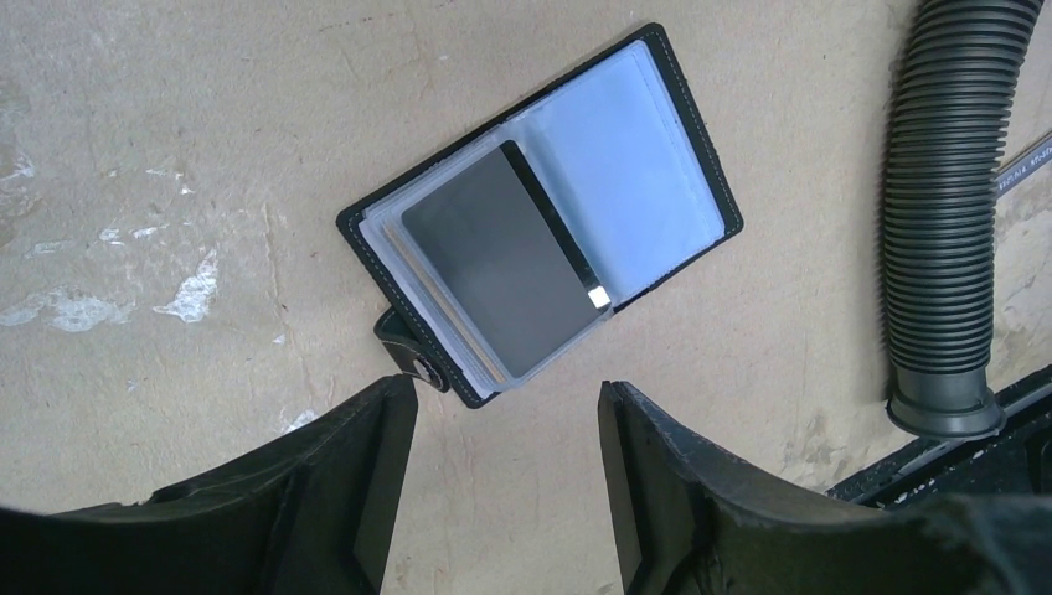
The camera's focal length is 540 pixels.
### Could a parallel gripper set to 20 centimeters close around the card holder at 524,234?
Yes

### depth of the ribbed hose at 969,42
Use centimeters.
Approximately 24.1 centimeters

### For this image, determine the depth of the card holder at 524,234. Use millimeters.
Approximately 220 millimeters

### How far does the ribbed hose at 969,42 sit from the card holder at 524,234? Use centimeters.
Approximately 22.3 centimeters

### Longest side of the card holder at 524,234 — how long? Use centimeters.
Approximately 16.9 centimeters

